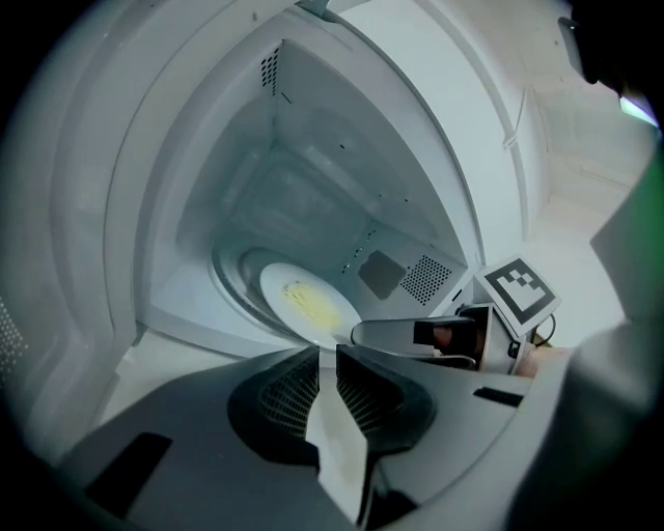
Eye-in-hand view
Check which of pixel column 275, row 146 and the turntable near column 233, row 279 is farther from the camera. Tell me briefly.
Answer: That would be pixel column 275, row 146.
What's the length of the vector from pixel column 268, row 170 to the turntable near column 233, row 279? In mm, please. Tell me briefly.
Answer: 246 millimeters
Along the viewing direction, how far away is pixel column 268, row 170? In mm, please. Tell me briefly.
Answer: Its depth is about 275 millimeters.
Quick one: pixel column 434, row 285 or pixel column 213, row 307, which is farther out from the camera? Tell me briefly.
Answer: Farther: pixel column 434, row 285
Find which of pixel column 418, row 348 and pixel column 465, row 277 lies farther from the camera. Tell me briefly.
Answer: I think pixel column 465, row 277.
